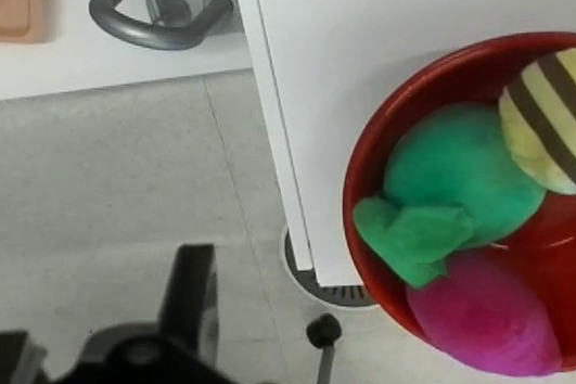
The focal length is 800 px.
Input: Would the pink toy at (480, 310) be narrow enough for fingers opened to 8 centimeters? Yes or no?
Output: yes
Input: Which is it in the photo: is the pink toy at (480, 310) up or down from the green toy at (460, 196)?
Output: down
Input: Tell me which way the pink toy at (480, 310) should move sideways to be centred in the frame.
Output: left
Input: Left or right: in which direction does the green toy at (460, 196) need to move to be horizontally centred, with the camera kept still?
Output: left
